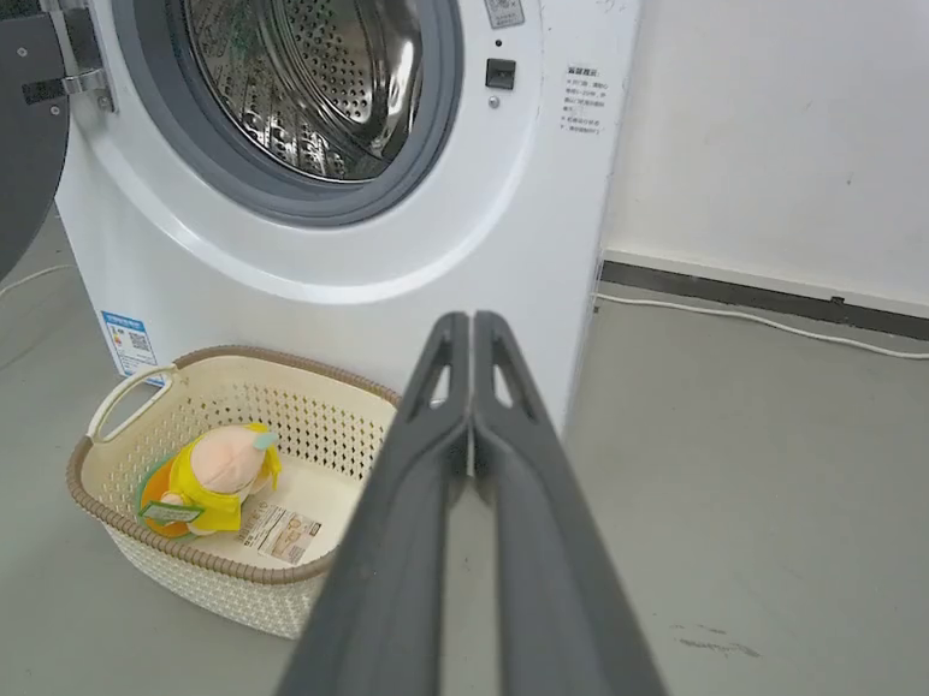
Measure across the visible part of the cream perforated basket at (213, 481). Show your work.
Real size ≈ 25.2 cm
Edge pixels: (168, 588), (268, 351)
Size in pixels = √((268 - 168)² + (588 - 351)²) = 257 px
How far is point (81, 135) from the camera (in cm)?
61.3
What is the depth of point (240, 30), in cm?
69.4
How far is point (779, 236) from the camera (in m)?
0.972
